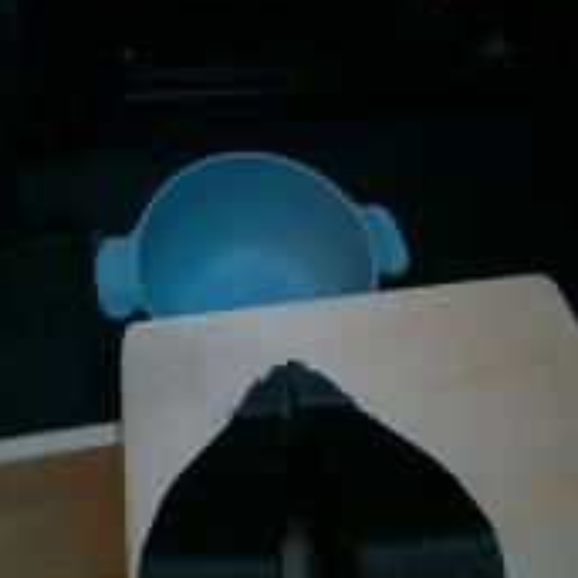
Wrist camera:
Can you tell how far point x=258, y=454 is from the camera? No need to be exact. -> ~97 millimeters.
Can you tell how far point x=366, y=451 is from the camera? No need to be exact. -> ~97 millimeters.
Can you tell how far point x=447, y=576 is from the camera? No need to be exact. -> ~70 millimeters.
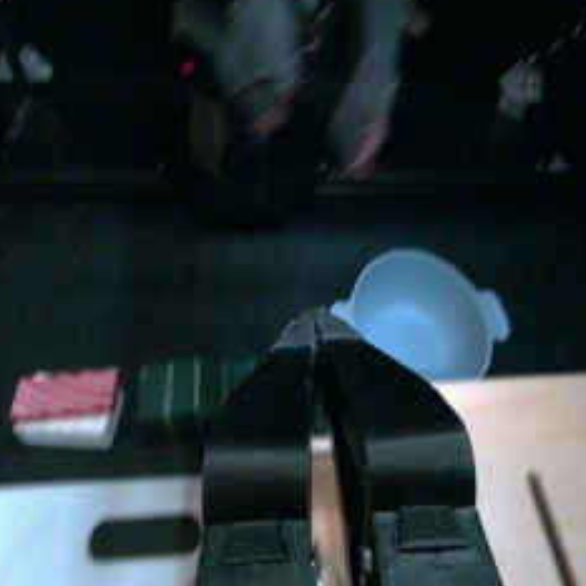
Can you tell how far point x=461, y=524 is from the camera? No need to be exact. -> ~70 millimeters.
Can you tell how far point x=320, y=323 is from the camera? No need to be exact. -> ~128 millimeters.
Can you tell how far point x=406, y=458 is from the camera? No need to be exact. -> ~71 millimeters.
